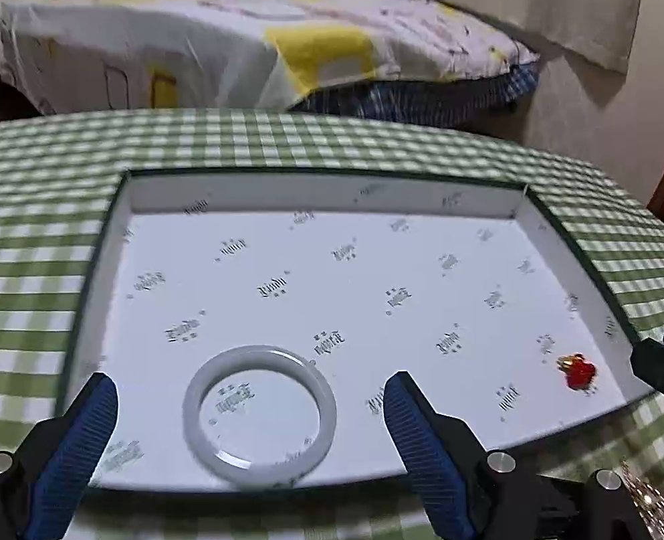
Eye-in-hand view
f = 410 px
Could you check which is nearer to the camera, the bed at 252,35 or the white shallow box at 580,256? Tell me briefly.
Closer: the white shallow box
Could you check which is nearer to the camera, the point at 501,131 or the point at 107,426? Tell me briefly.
Closer: the point at 107,426
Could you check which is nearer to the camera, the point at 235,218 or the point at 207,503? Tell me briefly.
Closer: the point at 207,503
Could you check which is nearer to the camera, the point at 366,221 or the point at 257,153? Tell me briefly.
Closer: the point at 366,221
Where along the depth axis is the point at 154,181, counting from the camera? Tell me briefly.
About 25.7 centimeters from the camera.
